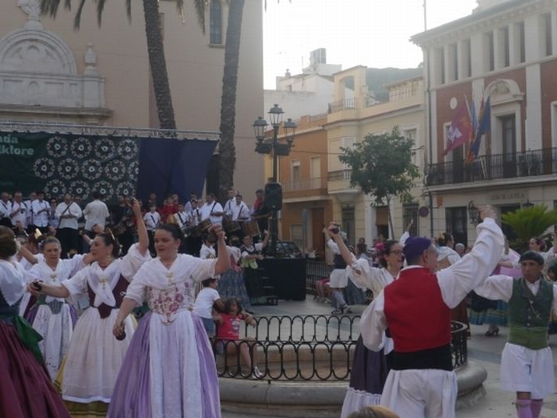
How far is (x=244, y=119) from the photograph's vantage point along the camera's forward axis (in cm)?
3342

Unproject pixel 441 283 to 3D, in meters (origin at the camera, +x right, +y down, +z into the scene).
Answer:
(1.07, 0.49, 5.97)

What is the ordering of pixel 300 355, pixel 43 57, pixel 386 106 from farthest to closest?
pixel 386 106 > pixel 43 57 > pixel 300 355

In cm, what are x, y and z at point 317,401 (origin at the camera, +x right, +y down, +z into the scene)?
(39, 195, 926)

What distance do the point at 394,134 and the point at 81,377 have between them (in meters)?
31.3

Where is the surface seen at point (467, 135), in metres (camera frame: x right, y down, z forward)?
(7.25, -2.80, 34.86)

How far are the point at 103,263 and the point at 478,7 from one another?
33.9m

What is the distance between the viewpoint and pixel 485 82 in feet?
125

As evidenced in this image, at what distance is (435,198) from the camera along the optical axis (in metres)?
40.3

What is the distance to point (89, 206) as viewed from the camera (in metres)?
21.1

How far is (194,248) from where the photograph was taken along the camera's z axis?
19.7 metres

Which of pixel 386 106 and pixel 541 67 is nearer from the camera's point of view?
pixel 541 67

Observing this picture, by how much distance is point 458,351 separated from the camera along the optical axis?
1014 centimetres

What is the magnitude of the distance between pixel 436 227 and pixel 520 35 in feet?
29.8

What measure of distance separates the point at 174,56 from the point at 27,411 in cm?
2654

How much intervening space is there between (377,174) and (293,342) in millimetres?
28280

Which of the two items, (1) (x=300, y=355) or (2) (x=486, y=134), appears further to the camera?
(2) (x=486, y=134)

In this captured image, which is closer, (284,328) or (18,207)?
(284,328)

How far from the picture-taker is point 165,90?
2303 cm

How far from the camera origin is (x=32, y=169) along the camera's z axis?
22.3 m

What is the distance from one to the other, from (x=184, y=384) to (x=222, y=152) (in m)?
16.0

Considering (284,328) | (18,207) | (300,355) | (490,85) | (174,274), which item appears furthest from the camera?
(490,85)

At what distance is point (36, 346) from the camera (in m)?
7.28
